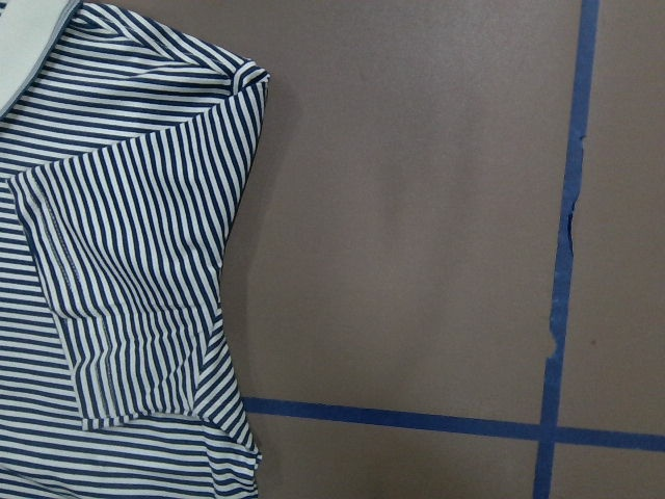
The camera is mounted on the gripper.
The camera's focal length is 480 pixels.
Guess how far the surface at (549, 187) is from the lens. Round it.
Maybe 28 cm.

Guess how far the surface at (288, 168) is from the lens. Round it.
Maybe 29 cm.

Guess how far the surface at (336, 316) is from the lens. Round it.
Maybe 29 cm.

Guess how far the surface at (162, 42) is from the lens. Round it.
Maybe 29 cm.

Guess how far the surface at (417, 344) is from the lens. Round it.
Maybe 29 cm.

